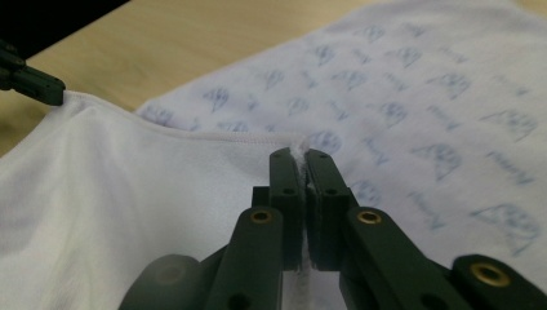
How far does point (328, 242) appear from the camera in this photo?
0.081m

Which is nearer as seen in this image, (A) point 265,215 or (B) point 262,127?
(A) point 265,215

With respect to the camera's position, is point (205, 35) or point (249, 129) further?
point (205, 35)

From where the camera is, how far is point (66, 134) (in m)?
0.272

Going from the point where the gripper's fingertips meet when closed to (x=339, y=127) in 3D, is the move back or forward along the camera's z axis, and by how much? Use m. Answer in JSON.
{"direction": "forward", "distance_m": 0.097}

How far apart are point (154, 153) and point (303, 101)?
131 millimetres

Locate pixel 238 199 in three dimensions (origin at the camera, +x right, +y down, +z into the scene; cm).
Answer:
(-2.3, 3.0, 18.8)

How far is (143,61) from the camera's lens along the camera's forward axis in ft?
1.208

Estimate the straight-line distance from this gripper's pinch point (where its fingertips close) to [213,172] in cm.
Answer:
10.5

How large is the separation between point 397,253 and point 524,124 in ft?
0.622

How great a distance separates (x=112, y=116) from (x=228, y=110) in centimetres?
11.9

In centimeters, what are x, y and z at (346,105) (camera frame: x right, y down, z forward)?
(5.8, -3.9, 22.2)

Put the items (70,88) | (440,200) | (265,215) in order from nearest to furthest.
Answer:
(265,215), (440,200), (70,88)

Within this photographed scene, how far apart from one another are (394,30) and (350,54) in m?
0.051

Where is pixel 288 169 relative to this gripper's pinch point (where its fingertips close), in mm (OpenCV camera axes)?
(-4, -2, -19)

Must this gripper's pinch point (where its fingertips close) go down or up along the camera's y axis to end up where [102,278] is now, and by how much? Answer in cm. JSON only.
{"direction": "down", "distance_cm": 7.6}

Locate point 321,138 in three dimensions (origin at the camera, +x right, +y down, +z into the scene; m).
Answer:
(0.036, -0.012, 0.207)

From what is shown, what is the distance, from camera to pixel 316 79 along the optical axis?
0.809ft

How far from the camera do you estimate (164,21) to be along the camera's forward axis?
43.0 centimetres

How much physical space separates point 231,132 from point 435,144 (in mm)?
142

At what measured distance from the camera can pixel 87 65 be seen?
40.0 centimetres

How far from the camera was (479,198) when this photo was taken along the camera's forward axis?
163mm

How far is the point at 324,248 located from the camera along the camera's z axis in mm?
81

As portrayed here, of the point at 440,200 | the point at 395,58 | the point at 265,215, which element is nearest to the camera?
the point at 265,215

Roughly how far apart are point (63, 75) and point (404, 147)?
17.90 inches

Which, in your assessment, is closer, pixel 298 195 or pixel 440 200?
pixel 298 195

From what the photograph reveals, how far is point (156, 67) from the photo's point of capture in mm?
349
